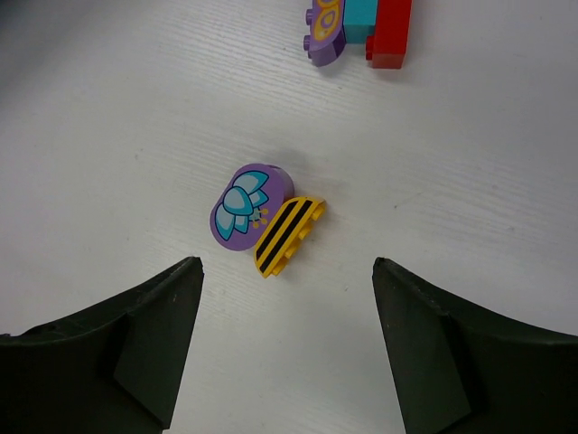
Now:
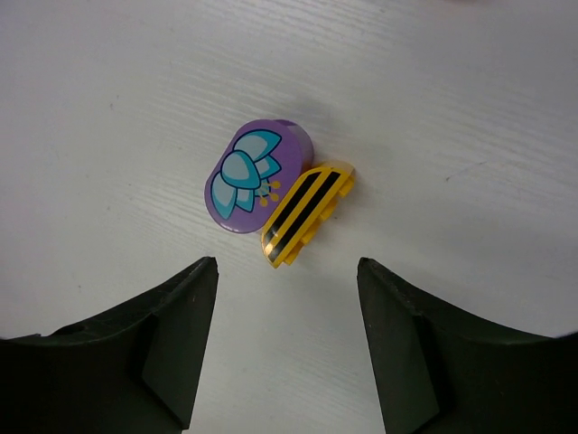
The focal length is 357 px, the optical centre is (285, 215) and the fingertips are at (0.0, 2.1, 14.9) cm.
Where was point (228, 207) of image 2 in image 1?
[228, 230]
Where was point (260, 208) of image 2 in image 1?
[253, 230]
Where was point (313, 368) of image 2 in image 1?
[300, 375]
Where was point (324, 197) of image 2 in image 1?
[301, 219]
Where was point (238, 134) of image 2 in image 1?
[236, 174]
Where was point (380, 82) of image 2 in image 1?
[341, 136]
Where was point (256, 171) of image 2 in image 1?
[249, 202]
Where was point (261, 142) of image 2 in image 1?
[253, 180]
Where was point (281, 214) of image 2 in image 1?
[269, 234]
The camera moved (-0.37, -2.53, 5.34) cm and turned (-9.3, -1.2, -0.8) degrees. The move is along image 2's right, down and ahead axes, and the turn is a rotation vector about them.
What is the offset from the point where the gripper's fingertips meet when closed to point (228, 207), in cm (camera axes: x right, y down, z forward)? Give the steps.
Same point in image 1: (228, 230)
Lens distortion: small
With the camera's turn undone = (228, 230) rotated by (9.3, 1.2, 0.8) degrees = (236, 171)
Parallax in y = 171 - 207 = -36 px
Pixels from centre = 171 - 215 = -44 px
Depth = (focal length × move down - pixels from centre × move ahead) / parallax = (357 × (-2.53) - (-44) × 5.34) / (-36) = (-903.21 - (-234.96)) / (-36) = -668.25 / (-36) = 18.6 cm
Right of the camera = (x - centre x) × depth / focal length = (228 - 285) × 18.6 / 357 = -3.0 cm
Down from the camera = (y - centre y) × depth / focal length = (207 - 215) × 18.6 / 357 = -0.4 cm
Offset = (right, down, depth) - fingertips = (-3.0, -0.4, 18.6) - (0.0, 2.1, 14.9) = (-3.0, -2.5, 3.7) cm
Is that point where the fingertips would close? no
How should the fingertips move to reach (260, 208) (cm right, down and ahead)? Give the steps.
Same point in image 1: (253, 230)
Lens distortion: small
With the camera's turn undone = (253, 230) rotated by (9.3, 1.2, 0.8) degrees = (261, 171)
Parallax in y = 171 - 208 = -37 px
Pixels from centre = 171 - 215 = -44 px
Depth = (focal length × move down - pixels from centre × move ahead) / parallax = (357 × (-2.53) - (-44) × 5.34) / (-37) = (-903.21 - (-234.96)) / (-37) = -668.25 / (-37) = 18.1 cm
Right of the camera = (x - centre x) × depth / focal length = (260 - 285) × 18.1 / 357 = -1.3 cm
Down from the camera = (y - centre y) × depth / focal length = (208 - 215) × 18.1 / 357 = -0.4 cm
Offset = (right, down, depth) - fingertips = (-1.3, -0.4, 18.1) - (0.0, 2.1, 14.9) = (-1.3, -2.5, 3.2) cm
Is that point where the fingertips would close? no
